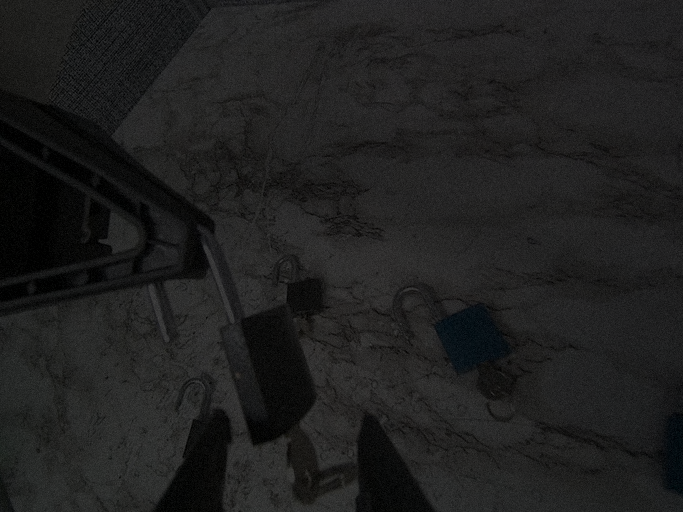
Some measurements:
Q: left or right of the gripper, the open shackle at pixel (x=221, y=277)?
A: left
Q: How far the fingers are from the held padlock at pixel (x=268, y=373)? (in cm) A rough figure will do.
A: 2
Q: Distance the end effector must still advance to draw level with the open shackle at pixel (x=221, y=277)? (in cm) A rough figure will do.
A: 2
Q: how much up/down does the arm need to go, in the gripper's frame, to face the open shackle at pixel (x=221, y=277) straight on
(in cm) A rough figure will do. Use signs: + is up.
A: 3
